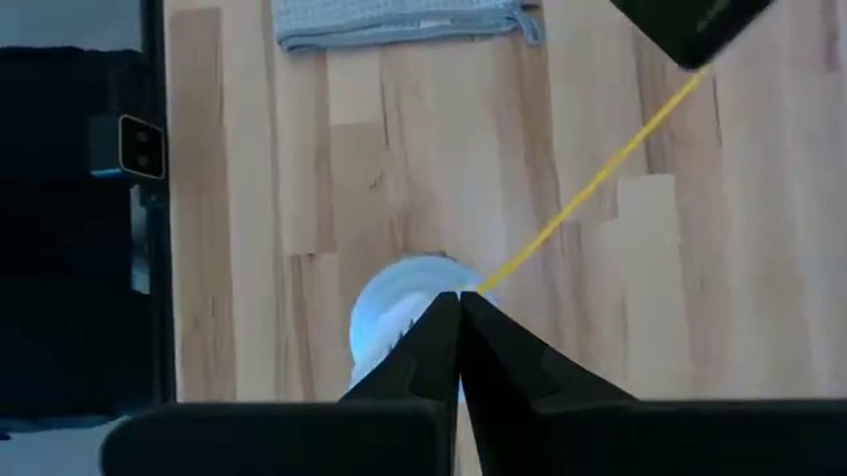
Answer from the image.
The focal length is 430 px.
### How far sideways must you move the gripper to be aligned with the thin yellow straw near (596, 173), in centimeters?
right by 12.6

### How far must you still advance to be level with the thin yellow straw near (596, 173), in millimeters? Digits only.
235

